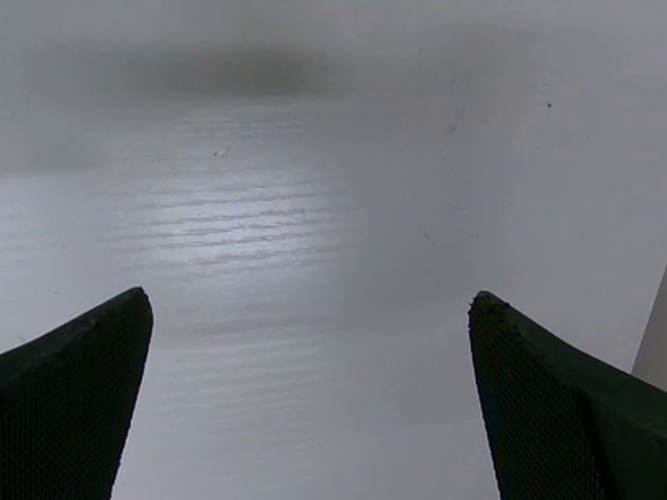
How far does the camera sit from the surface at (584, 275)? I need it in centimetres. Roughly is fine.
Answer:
Somewhere near 26 centimetres.
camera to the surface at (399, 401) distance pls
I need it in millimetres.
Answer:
It's roughly 260 millimetres from the lens.
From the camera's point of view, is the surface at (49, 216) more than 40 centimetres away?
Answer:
No
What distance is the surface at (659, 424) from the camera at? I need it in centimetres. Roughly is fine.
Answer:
Somewhere near 7 centimetres.
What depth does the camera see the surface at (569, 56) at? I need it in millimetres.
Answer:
213 millimetres or so.
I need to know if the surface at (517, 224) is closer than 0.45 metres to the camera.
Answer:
Yes
